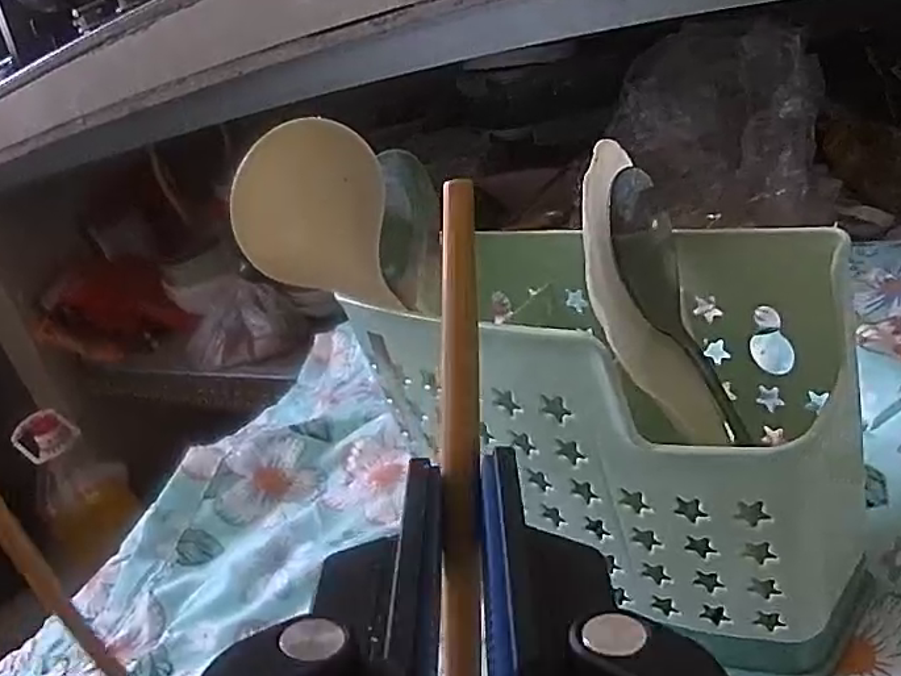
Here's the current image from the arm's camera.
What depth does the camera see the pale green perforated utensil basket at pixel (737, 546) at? ~22 centimeters
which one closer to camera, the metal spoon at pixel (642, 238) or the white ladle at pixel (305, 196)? the metal spoon
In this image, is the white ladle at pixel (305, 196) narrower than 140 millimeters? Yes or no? yes
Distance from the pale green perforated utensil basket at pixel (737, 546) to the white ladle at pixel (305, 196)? ~18 centimeters
